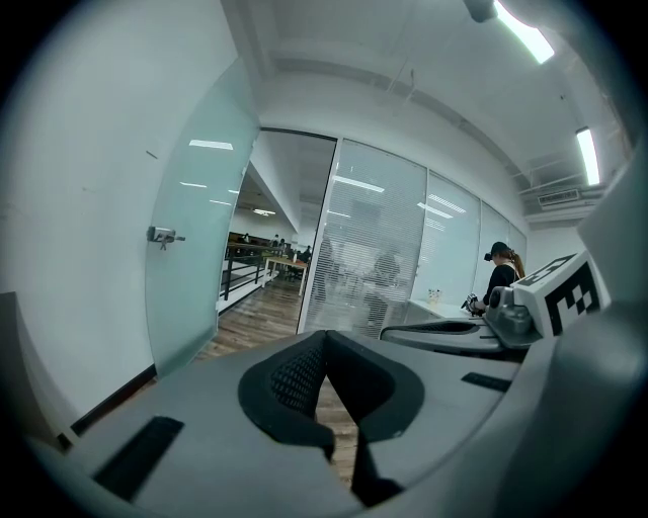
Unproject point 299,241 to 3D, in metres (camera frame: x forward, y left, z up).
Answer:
(3.519, 0.611, 0.398)

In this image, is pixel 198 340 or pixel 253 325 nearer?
pixel 198 340

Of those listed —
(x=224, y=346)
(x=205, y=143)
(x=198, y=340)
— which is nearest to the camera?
(x=205, y=143)

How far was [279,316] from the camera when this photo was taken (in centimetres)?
258.4

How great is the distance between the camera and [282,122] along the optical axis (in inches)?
59.90

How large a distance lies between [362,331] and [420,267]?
3.419 ft

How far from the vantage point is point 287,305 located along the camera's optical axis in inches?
127.03

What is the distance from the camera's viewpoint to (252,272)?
11.919ft

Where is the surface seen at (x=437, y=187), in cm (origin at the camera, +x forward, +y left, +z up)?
(175.8, -157.2, 99.3)

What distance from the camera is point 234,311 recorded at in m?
2.264

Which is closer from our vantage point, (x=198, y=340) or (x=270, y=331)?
(x=198, y=340)

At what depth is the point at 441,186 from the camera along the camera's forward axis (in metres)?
1.766

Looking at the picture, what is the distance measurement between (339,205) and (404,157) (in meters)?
1.166

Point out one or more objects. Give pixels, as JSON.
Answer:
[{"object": "person", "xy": [497, 272]}]

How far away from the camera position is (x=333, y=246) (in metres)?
1.627

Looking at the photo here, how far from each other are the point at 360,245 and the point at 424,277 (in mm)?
933

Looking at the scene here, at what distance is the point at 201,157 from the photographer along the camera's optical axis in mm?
809

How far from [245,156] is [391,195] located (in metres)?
1.751
